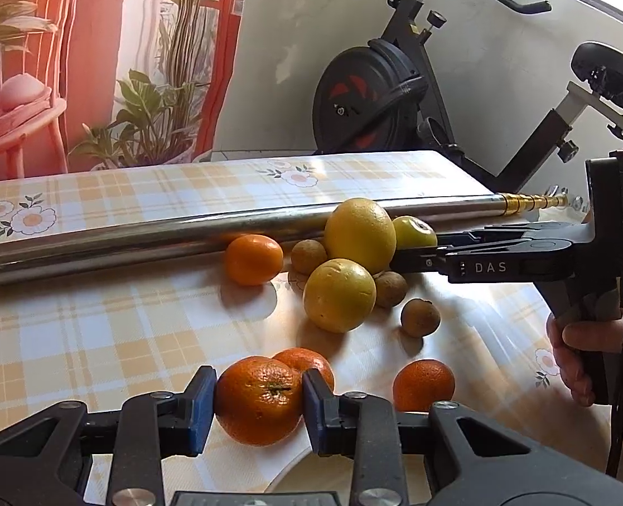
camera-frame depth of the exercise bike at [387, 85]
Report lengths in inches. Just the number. 45.6
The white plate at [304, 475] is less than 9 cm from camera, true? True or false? false
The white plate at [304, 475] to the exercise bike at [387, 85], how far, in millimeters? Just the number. 1182
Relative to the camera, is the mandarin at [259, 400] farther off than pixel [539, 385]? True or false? false
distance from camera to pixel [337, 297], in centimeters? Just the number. 25.0
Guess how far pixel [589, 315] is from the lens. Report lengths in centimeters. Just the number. 23.9
